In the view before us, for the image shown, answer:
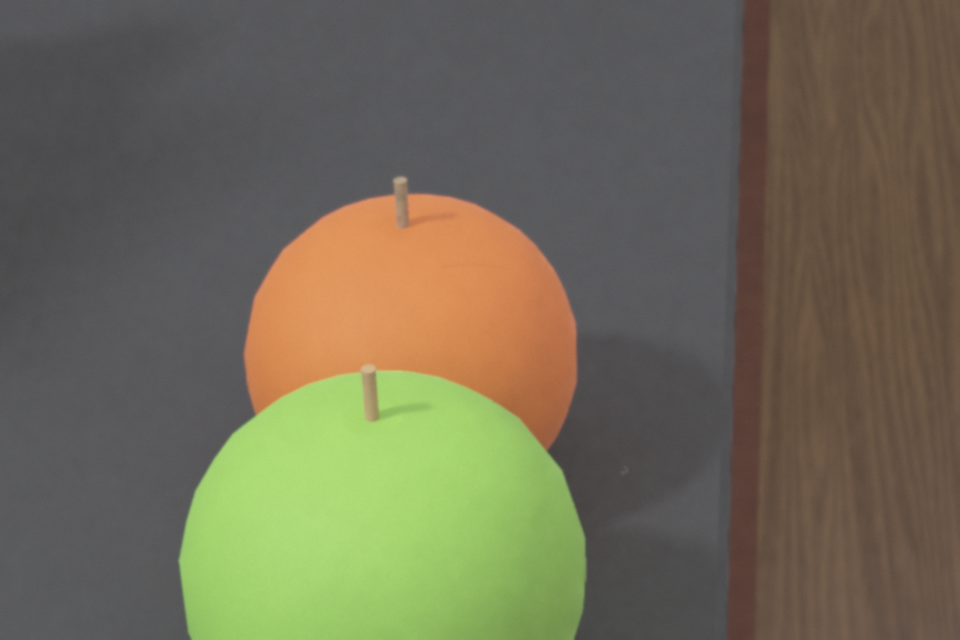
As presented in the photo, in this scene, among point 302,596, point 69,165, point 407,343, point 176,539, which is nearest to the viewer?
point 302,596

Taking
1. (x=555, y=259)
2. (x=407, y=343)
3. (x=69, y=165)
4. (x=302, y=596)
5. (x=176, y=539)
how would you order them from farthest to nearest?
(x=69, y=165) > (x=555, y=259) > (x=176, y=539) > (x=407, y=343) > (x=302, y=596)

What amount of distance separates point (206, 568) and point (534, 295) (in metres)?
0.095

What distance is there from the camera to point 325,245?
512 millimetres

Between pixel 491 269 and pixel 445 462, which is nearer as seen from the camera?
pixel 445 462

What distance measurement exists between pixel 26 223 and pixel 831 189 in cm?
152.7

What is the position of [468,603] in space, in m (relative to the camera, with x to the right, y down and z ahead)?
(-0.002, 0.047, 0.438)

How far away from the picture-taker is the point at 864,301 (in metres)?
1.976

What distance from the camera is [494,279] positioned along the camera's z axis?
1.657 ft

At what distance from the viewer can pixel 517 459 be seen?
0.453 meters

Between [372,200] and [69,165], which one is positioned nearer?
[372,200]

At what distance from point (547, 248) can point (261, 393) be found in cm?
12.1

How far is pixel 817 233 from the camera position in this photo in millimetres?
2057

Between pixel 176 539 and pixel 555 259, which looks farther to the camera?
pixel 555 259

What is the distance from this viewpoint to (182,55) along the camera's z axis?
70.3 cm

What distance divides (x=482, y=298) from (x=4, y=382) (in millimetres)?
131

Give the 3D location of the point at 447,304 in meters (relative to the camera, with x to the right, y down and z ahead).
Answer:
(-0.006, -0.003, 0.499)

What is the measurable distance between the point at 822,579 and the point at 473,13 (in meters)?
1.050

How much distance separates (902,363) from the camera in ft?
6.258

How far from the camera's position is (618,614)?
507 millimetres

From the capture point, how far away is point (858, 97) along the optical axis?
2231mm

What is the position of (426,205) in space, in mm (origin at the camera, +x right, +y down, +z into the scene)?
(-10, -22, 520)

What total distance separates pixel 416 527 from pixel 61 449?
0.475ft
